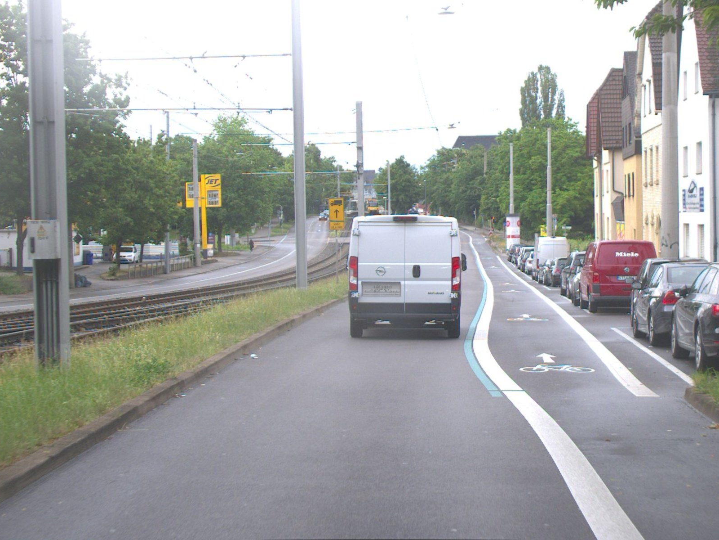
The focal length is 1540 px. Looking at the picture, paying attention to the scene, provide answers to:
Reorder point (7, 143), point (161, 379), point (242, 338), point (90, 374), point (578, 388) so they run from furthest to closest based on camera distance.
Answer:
point (7, 143) > point (242, 338) > point (578, 388) > point (161, 379) > point (90, 374)

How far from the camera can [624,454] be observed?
12.1 m

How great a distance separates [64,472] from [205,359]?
9629mm

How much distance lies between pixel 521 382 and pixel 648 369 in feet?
9.86

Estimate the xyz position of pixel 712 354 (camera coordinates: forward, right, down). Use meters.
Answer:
(19.99, 4.59, 1.10)

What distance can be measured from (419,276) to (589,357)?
464 centimetres

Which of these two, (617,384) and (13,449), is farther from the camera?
(617,384)

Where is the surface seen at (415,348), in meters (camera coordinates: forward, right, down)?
(25.41, 0.93, 1.28)

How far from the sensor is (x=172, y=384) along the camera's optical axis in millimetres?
16273

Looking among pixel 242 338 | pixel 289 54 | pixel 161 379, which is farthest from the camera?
pixel 289 54

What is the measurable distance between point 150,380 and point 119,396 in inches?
49.9

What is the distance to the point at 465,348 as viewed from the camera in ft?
83.6

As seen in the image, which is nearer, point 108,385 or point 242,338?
point 108,385

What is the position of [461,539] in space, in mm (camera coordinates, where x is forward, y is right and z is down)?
(8304, 552, 1443)

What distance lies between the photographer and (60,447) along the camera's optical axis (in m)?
11.1

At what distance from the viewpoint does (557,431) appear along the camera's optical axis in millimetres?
13546

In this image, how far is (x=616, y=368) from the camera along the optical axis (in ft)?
69.0

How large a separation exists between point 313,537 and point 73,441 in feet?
12.2

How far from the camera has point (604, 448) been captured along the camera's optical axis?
12257 millimetres

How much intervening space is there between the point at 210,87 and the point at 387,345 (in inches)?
843

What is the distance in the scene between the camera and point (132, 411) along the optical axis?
13.2 metres

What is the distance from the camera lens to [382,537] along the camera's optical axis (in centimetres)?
841

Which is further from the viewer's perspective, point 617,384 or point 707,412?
point 617,384
